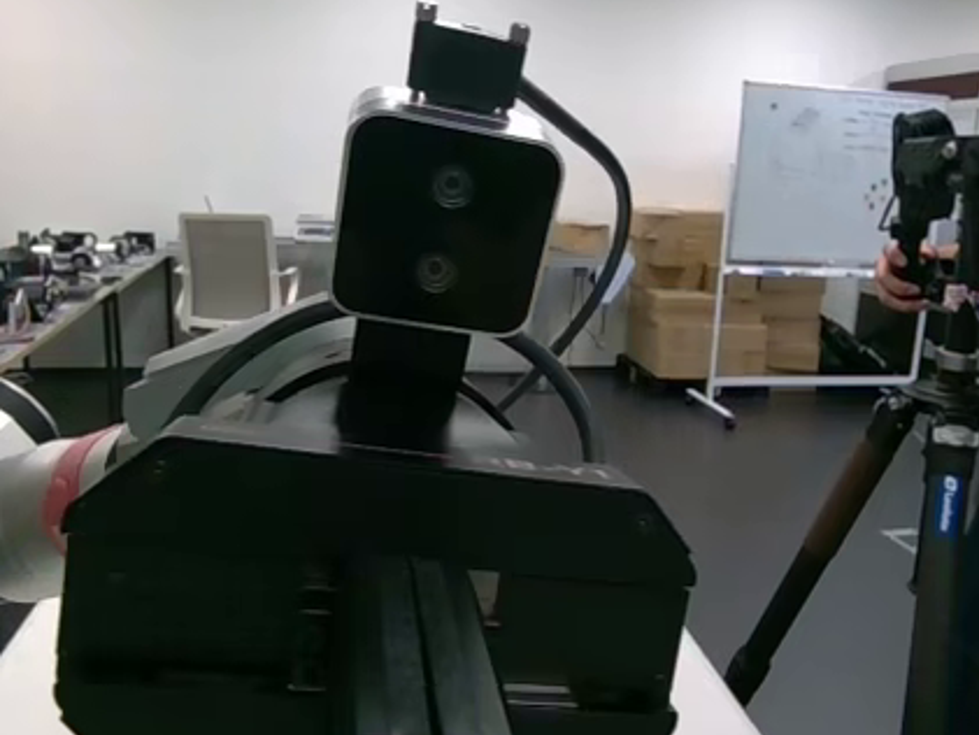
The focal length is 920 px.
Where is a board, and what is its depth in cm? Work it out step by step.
Position in the image: (803, 173)
Edge pixels: (819, 263), (839, 90)
Size in the image = sqrt((839 - 819)^2 + (263 - 90)^2) = 174 px
True size ≈ 91.3 cm
Depth = focal length * true size / size in the image = 920 * 91.3 / 174 = 482.7 cm
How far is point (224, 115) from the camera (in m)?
4.822
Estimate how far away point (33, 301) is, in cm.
283.9
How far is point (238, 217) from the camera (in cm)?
424.2
